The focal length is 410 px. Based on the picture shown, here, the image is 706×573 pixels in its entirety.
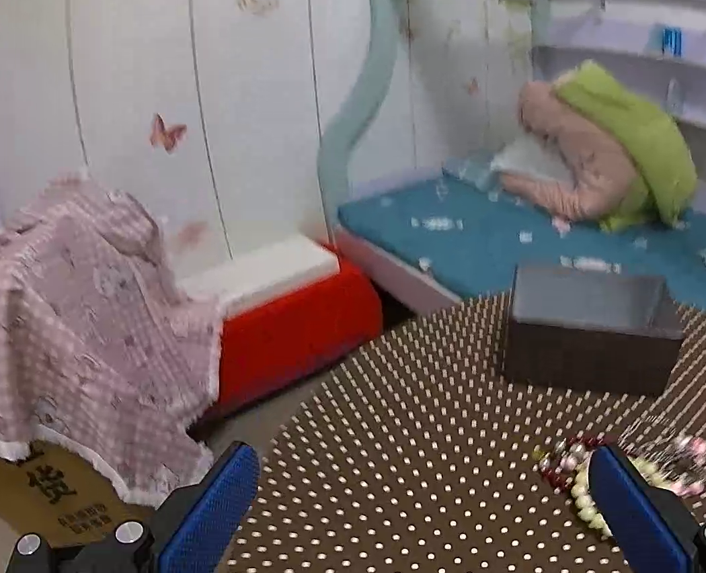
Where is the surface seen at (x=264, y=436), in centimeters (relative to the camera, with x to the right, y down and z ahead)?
(-28.4, 45.1, 119.3)

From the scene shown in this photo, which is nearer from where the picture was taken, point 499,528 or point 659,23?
point 499,528

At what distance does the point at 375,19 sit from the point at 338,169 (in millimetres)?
595

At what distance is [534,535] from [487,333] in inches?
8.26

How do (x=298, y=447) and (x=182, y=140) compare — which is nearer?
(x=298, y=447)

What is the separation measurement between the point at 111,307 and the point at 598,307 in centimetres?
92.2

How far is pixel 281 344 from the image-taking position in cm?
123.8

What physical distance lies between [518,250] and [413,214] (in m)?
0.42

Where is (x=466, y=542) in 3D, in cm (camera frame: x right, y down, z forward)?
(6.4, 15.4, 20.7)

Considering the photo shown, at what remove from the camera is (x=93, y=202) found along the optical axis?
0.88m

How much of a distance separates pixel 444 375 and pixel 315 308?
0.94 metres

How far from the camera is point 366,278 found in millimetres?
1312

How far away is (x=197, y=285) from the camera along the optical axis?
4.251 feet

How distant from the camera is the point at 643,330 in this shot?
0.25 meters

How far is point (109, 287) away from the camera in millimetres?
826

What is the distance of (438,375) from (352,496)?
134mm

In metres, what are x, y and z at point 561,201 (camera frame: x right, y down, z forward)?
(0.672, -0.298, 1.220)

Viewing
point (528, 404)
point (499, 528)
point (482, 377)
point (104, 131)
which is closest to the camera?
point (499, 528)

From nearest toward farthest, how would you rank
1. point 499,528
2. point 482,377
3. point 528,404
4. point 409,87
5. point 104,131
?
1. point 499,528
2. point 528,404
3. point 482,377
4. point 104,131
5. point 409,87

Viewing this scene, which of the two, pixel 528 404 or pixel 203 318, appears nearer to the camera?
pixel 528 404

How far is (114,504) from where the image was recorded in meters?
0.67

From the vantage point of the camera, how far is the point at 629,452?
0.23m

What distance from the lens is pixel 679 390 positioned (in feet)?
0.87
